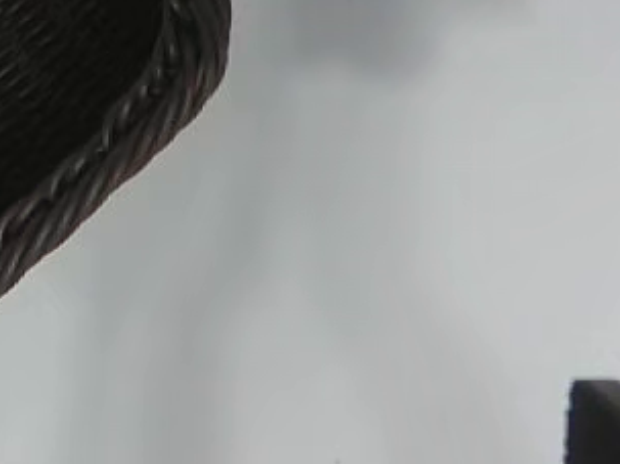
Find the depth of the surface at column 82, row 458. Answer in m. Answer in JSON.
=> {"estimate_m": 0.340}
Find the depth of the surface at column 449, row 313. Answer in m. Answer in JSON.
=> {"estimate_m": 0.312}
Find the depth of the surface at column 571, row 336. Answer in m. Answer in JSON.
=> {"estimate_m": 0.305}
Find the depth of the surface at column 82, row 33. Answer in m. Answer in JSON.
=> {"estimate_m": 0.334}
Find the depth of the surface at column 369, row 119. Answer in m. Answer in JSON.
=> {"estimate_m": 0.317}
Find the depth of the surface at column 592, row 342. Answer in m. Answer in JSON.
=> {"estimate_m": 0.303}
